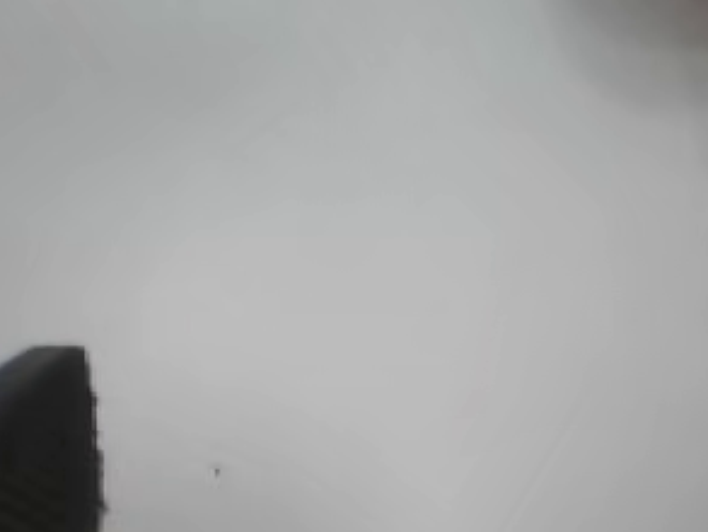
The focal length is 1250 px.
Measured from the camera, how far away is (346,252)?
0.40 m

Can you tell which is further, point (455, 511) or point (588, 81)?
point (588, 81)

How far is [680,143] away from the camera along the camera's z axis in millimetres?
417

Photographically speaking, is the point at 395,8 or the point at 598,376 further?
the point at 395,8

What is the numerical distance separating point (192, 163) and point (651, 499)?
18.1 cm

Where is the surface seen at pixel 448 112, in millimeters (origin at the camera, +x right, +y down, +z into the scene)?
(32, -53, 425)

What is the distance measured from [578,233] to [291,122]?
0.10m

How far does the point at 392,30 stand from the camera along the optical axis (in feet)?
1.44

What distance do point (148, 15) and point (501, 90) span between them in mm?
128

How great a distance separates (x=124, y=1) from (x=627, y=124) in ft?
0.60

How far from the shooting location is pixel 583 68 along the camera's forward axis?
0.43 metres

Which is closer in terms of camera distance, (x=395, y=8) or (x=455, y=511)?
(x=455, y=511)

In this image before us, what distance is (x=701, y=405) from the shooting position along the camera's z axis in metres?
0.38

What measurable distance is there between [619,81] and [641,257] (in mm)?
69

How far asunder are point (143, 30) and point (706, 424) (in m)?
0.23

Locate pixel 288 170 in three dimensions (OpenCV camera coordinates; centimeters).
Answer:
(-2.2, -3.2, 41.7)

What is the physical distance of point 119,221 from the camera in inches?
16.16

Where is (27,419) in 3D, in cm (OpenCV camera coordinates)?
(-2.7, 1.3, 10.9)

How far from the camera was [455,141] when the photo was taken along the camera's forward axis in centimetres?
41.9

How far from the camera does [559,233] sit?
1.323 feet

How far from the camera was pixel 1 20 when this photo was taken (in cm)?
44.6
